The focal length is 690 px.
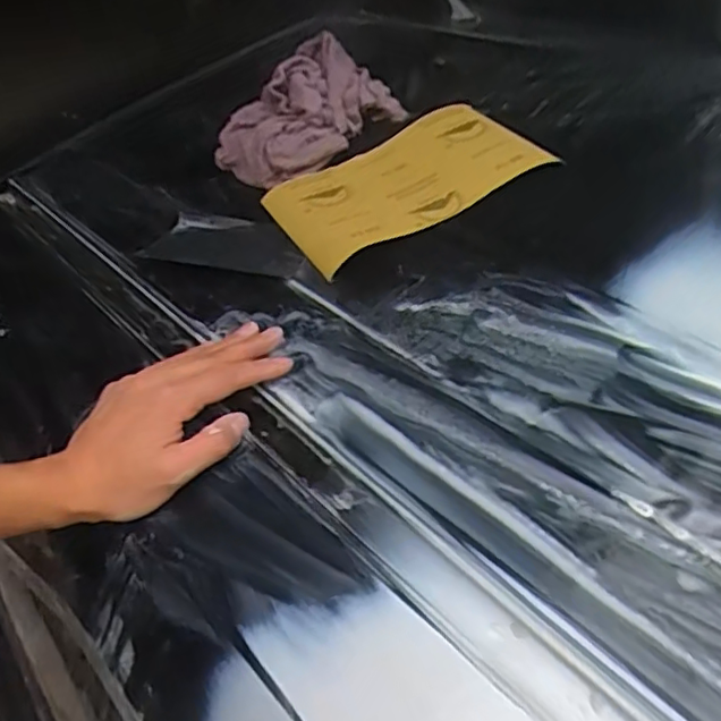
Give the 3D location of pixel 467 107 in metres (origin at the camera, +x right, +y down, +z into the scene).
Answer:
(0.100, -0.237, 0.642)

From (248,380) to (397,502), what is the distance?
133 mm

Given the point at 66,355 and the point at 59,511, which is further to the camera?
the point at 66,355

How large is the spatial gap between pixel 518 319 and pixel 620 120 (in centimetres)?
24.9

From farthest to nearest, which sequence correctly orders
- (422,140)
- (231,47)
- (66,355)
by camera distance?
1. (231,47)
2. (422,140)
3. (66,355)

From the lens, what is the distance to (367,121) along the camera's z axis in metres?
0.67

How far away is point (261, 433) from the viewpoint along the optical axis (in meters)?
0.46

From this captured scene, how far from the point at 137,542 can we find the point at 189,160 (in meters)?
0.47

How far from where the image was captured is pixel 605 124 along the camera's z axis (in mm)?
592

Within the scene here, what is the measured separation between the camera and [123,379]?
1.480 ft

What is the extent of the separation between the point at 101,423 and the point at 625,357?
326 mm

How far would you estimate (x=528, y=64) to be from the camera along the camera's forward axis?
68.0cm

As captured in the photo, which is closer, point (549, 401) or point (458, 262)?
point (549, 401)

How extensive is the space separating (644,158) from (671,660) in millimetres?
399

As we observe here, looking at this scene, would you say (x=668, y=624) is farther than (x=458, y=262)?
No

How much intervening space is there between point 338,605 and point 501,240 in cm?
30.1

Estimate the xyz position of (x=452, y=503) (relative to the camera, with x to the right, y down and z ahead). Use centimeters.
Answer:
(5.1, 8.0, 38.1)

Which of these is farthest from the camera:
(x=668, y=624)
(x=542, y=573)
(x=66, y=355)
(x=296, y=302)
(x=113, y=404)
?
(x=66, y=355)

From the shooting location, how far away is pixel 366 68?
70.5cm

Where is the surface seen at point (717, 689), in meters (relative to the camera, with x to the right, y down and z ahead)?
(0.152, 0.140, 0.292)

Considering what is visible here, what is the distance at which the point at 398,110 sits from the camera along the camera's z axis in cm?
67.4

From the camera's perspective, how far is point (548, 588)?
33.9 centimetres

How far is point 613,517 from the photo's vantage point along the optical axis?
1.148 ft
